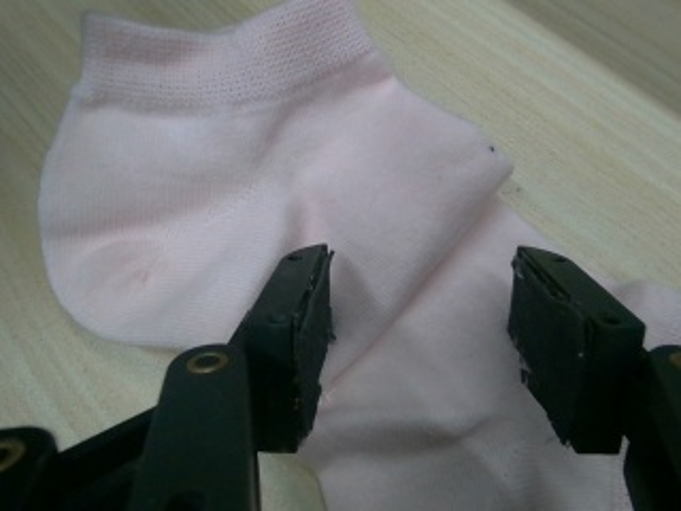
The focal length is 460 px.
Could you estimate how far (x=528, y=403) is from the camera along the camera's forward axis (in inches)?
4.02

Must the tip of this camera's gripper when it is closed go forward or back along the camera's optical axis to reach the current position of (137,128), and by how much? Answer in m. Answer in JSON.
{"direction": "forward", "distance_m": 0.022}

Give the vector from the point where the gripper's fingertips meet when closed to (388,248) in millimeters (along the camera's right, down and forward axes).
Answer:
(-8, -8, -9)

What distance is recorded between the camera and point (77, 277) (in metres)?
0.125

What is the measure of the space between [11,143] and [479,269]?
14.0cm

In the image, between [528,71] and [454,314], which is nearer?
[454,314]

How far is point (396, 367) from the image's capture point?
109 mm

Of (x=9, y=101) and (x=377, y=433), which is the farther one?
(x=9, y=101)

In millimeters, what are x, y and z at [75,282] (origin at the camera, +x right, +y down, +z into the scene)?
(-67, 7, 124)

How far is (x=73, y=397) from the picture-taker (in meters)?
0.117

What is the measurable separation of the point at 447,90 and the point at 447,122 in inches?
0.99

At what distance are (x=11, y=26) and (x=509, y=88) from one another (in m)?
0.163

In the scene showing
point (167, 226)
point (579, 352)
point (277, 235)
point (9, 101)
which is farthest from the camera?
point (9, 101)

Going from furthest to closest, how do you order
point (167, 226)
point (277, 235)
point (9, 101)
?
point (9, 101)
point (167, 226)
point (277, 235)

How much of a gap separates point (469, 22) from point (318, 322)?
0.113 meters

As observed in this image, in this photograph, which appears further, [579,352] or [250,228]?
[250,228]

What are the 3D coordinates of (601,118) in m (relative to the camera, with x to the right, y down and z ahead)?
(0.074, -0.039, 0.124)

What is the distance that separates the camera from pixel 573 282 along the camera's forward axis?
2.94 inches

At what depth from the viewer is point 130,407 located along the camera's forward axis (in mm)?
114

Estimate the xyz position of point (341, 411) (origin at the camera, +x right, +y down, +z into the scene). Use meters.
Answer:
(0.000, 0.036, 0.107)

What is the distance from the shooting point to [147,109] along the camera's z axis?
0.133 m

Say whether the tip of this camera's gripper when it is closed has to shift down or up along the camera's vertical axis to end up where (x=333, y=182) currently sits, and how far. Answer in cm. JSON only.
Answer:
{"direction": "up", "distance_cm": 2.4}

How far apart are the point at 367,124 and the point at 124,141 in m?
0.068

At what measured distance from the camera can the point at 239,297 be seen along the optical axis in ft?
0.331

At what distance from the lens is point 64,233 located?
127 millimetres

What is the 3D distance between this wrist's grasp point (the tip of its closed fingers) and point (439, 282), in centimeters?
0.6

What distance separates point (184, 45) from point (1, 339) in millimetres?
90
